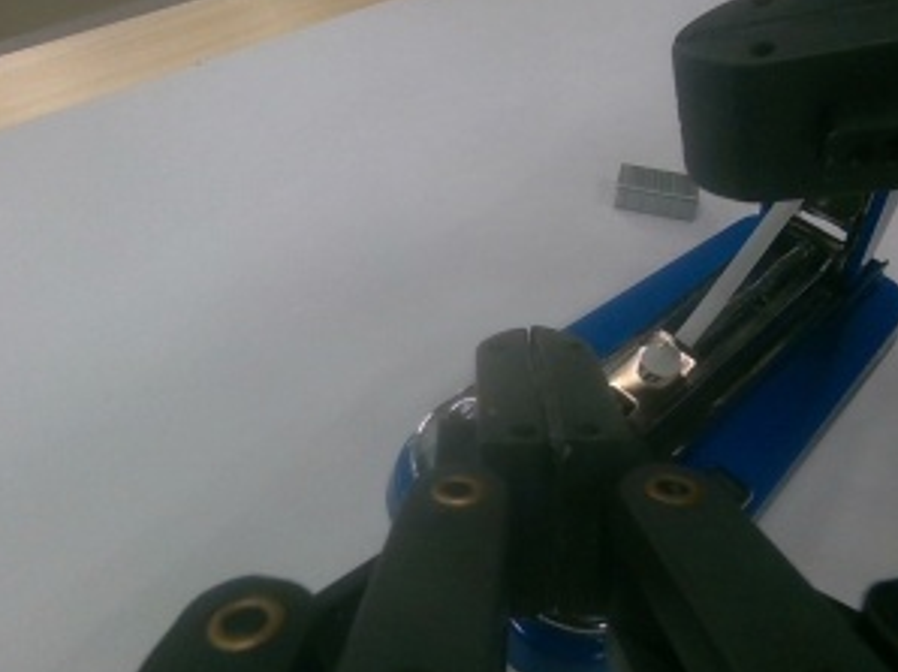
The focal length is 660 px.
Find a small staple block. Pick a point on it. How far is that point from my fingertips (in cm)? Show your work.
Where the fingertips would meet: pixel (520, 390), depth ≈ 11.4 cm
Small staple block: pixel (658, 191), depth ≈ 19.4 cm
Ahead = object depth − fingertip depth = 19.4 − 11.4 = 8.0 cm
Right of the fingertips ≈ 4.8 cm
Down from the fingertips ≈ -5.4 cm
Distance = √(ahead² + right² + down²) = √(8.0² + 4.8² + (-5.4)²) = 10.8 cm
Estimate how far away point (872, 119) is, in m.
0.079
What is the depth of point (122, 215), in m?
0.187
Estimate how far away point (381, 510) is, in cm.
13.3
